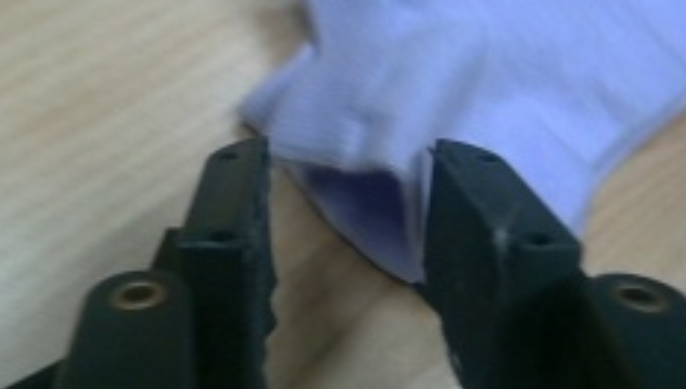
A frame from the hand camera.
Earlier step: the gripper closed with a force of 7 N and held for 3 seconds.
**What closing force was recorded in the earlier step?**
The recorded closing force was 7 N.

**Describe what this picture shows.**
Two dark gripper jaws are positioned at the edge of a light purple-blue piece of fabric lying on a pale wood-grain surface.

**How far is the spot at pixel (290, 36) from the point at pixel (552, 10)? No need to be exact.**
7 cm

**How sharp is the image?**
Blurry and low in detail

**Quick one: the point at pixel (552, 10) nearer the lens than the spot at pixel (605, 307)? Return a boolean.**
false

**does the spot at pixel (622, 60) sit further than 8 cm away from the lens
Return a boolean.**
true

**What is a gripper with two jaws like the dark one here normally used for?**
Grasping and holding objects

